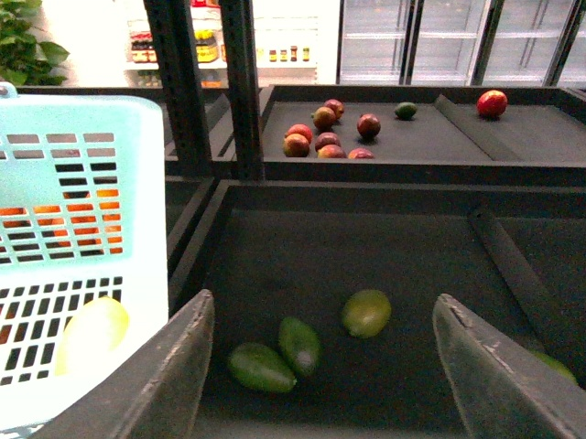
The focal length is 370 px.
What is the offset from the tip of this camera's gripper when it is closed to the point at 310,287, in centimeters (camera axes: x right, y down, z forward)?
(2.4, 9.3, 55.5)

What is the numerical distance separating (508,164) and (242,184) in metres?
0.644

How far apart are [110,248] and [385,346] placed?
0.403 meters

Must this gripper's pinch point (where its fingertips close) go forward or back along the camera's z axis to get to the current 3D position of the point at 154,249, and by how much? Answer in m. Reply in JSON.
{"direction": "forward", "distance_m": 0.116}

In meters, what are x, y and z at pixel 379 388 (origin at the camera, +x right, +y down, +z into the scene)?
(0.116, 0.222, 0.488)

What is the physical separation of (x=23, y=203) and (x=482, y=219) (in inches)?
32.23

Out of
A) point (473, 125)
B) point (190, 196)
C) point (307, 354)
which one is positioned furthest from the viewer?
point (473, 125)

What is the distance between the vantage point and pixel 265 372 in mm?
469

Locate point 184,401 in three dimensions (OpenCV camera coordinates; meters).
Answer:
(-0.023, 0.038, 0.078)

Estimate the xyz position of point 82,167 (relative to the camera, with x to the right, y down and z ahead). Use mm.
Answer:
(-207, -55, 357)

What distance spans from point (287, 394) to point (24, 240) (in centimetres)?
36.0

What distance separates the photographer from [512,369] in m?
0.069

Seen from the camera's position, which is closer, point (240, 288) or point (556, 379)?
point (556, 379)

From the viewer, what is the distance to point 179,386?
0.075 m

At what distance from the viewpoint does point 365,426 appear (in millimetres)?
445

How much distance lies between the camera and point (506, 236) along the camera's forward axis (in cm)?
72.5

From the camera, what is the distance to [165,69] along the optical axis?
0.767 metres

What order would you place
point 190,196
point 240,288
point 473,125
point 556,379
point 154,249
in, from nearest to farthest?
point 556,379 → point 154,249 → point 240,288 → point 190,196 → point 473,125

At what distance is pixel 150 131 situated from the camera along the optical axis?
0.992ft

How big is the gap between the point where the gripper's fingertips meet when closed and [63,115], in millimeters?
325

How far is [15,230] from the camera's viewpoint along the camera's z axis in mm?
365

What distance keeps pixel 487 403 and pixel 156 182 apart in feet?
0.783

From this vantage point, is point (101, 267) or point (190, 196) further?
point (190, 196)

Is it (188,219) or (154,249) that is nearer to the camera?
(154,249)

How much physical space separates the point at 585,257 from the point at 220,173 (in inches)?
33.33

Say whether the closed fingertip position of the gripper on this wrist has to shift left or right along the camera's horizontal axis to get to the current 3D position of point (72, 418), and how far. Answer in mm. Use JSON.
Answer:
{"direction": "left", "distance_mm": 44}

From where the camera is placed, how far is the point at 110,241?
0.407m
